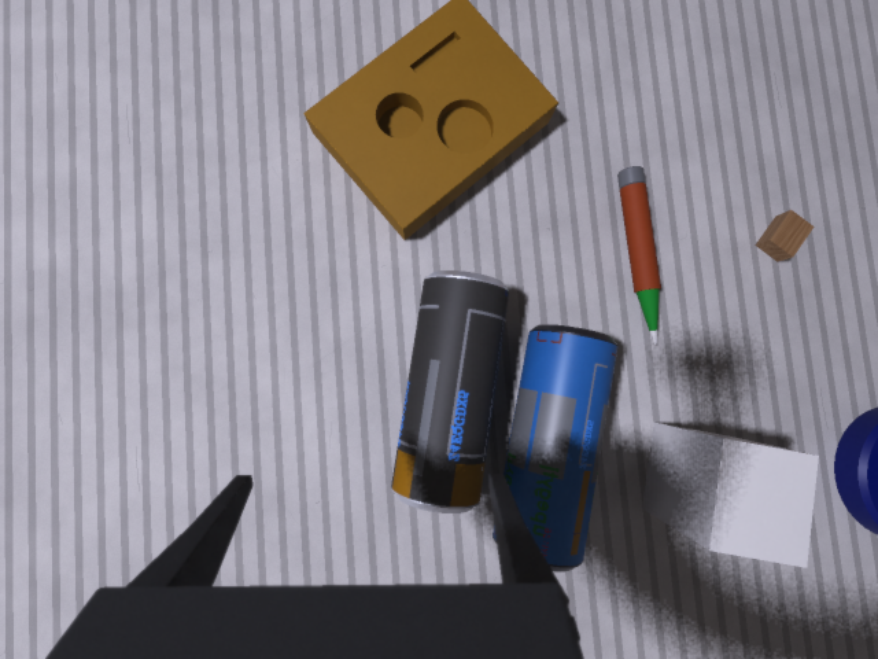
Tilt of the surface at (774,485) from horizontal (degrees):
0
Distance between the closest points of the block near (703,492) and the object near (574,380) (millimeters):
46
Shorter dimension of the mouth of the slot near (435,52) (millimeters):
6
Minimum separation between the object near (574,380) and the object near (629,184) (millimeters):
37
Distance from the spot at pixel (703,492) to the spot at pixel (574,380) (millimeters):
89
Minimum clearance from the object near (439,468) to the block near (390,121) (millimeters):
33
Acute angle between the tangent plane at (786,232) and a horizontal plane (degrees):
1
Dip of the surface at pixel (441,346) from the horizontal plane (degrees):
24
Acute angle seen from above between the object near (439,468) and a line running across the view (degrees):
81
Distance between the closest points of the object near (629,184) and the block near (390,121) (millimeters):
60
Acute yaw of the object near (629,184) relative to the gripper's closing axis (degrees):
84
